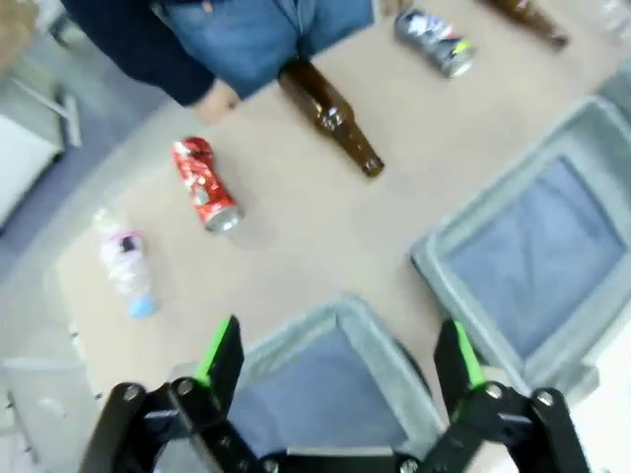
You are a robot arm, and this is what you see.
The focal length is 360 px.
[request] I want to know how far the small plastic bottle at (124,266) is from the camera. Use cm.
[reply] Roughly 42.7 centimetres
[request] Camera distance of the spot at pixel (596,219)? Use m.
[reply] Roughly 0.349 metres
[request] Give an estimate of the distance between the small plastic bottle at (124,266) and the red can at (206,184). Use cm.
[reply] Roughly 15.7 centimetres
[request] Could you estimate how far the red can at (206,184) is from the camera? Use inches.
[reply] Roughly 16.5 inches
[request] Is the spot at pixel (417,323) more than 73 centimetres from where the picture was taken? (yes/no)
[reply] No
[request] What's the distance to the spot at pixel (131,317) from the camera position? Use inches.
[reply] Roughly 18.0 inches
